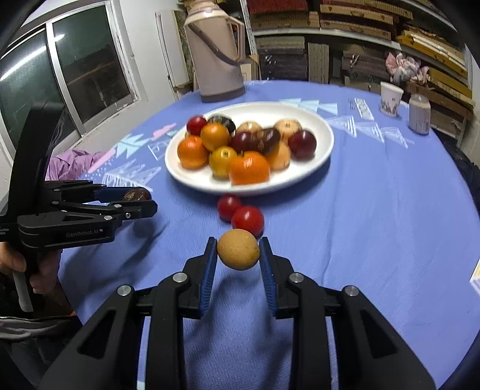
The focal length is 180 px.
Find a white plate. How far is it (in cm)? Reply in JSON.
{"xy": [265, 112], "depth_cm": 34.0}
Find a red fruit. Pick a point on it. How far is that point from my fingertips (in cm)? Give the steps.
Where the fingertips would meet: pixel (238, 248), depth ≈ 12.9 cm
Red fruit: pixel (247, 218), depth ≈ 16.4 cm
Ahead = object depth - fingertip depth = 16.4 - 12.9 = 3.5 cm
Right of the fingertips ≈ 0.8 cm
Down from the fingertips ≈ -1.8 cm
Straight-line distance = √(ahead² + right² + down²) = √(3.5² + 0.8² + (-1.8)²) = 4.0 cm
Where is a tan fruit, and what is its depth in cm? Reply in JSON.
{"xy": [237, 248], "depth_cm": 11.0}
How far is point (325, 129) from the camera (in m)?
0.245
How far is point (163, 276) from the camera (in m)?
0.161
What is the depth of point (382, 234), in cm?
14.6
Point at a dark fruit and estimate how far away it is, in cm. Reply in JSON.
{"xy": [302, 144], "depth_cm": 21.6}
